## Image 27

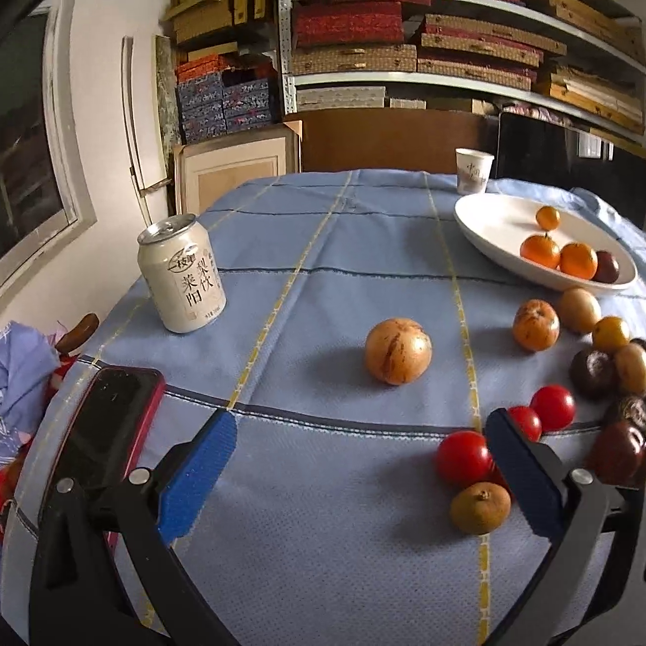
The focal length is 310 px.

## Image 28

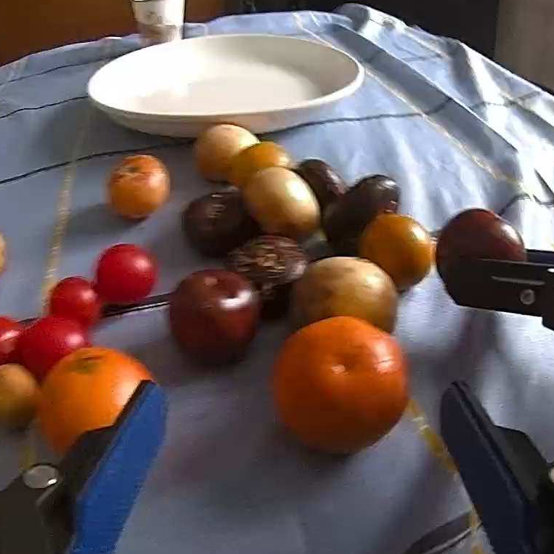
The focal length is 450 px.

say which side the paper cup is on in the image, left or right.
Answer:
Left
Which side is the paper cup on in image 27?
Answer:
Right
